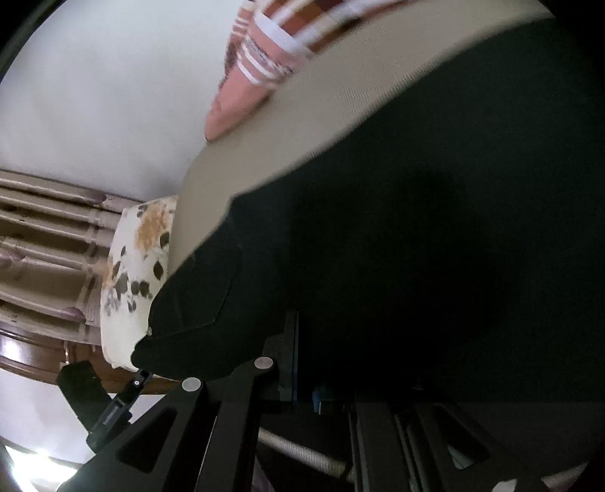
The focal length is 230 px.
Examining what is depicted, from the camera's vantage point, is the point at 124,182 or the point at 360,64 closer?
the point at 360,64

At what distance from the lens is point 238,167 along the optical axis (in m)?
0.40

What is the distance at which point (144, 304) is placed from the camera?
1.997ft

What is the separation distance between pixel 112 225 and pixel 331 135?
1087 mm

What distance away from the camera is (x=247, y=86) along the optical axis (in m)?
0.30

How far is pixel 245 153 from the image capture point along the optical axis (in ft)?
1.29

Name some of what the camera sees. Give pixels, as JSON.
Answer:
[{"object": "pants", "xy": [416, 227]}, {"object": "wooden headboard", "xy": [39, 357]}]

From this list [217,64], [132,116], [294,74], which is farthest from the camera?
[132,116]

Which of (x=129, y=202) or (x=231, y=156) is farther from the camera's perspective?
(x=129, y=202)

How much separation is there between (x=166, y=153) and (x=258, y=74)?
62.8cm

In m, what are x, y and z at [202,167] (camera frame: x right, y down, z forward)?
(-0.274, -0.249, 0.571)

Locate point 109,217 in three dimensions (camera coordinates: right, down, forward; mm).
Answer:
(-903, -190, 812)

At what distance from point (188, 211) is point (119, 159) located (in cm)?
52.0

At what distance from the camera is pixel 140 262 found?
64.6 centimetres

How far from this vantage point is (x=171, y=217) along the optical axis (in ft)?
2.21

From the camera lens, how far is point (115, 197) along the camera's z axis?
2.846 feet

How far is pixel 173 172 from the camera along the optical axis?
2.718 ft

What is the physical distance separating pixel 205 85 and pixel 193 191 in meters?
0.31
